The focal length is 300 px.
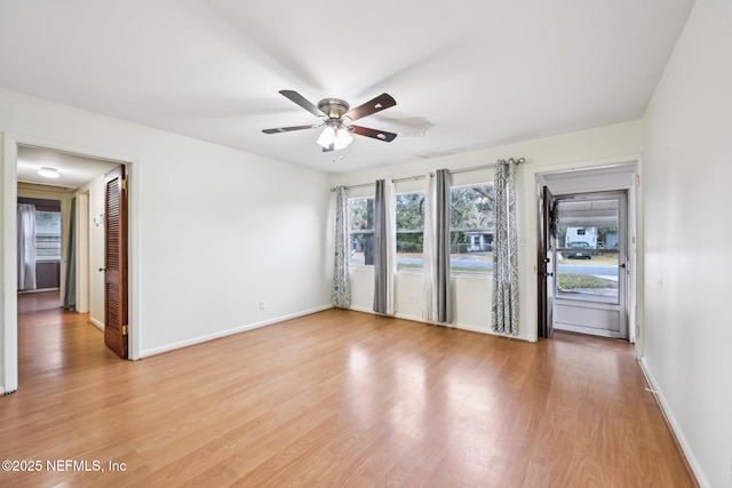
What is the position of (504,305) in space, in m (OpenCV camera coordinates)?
(1.83, 0.82, 3.98)

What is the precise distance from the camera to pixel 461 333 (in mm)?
4289

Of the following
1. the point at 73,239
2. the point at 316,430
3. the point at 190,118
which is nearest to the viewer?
the point at 316,430

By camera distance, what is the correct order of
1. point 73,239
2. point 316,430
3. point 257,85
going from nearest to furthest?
1. point 316,430
2. point 257,85
3. point 73,239

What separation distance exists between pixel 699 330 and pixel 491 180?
9.66 ft

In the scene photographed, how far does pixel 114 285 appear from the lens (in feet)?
11.8

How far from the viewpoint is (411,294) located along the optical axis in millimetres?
5039

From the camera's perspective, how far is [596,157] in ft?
11.4

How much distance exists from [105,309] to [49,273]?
6.44 metres

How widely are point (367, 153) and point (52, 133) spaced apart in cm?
339

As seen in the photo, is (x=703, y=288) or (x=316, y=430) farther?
(x=316, y=430)

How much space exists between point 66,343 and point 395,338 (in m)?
4.22

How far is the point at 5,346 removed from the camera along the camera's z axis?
2562mm

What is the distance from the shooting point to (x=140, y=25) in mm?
1836

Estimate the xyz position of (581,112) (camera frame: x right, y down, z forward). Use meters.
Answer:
(2.18, -1.33, 3.05)

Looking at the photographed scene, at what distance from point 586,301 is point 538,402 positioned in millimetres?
2976

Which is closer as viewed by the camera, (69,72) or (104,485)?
(104,485)

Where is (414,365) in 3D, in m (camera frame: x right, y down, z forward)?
(0.51, 1.28, 3.20)

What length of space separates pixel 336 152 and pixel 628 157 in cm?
353

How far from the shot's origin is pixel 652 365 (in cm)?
275

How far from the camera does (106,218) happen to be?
3.80 m

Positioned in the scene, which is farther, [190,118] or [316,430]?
[190,118]

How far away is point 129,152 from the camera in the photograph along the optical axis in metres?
3.29
